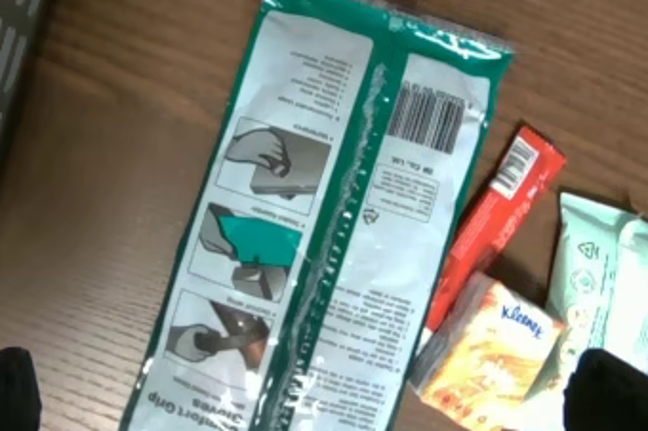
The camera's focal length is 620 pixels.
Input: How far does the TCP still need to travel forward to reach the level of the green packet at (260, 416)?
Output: 6.2 inches.
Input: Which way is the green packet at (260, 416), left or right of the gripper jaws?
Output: Left.
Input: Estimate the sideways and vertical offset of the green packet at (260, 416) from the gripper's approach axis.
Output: 0.8 inches left / 7.3 inches down.
